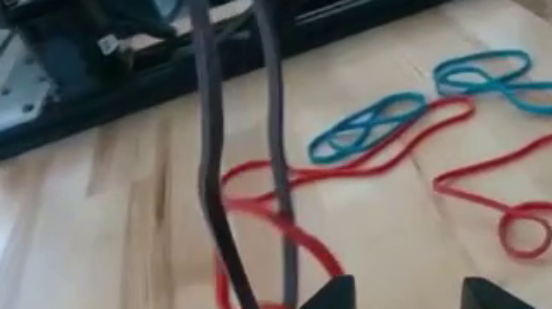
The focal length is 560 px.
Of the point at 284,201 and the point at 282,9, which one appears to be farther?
the point at 282,9

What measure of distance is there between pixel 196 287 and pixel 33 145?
0.23m

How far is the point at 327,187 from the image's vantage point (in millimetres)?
280

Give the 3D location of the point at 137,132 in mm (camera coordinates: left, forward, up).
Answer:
(92, 401, 14)

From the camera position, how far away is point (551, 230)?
0.21m

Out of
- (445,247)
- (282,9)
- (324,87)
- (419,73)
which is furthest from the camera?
(282,9)

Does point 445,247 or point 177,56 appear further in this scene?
point 177,56

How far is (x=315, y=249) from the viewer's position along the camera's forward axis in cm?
24.5

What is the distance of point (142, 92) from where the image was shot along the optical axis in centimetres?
42.2

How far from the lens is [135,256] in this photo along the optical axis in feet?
0.94

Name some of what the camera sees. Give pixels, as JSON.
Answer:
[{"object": "dark grey band", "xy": [213, 78]}]

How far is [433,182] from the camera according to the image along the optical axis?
0.834 ft

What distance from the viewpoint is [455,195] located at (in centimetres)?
24.2

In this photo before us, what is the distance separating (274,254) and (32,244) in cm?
15.2

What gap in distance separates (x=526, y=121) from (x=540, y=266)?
0.323 ft

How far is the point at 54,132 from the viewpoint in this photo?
426mm

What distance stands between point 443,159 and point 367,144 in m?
0.05

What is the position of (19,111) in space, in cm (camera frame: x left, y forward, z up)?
(18.0, 43.5, 3.0)
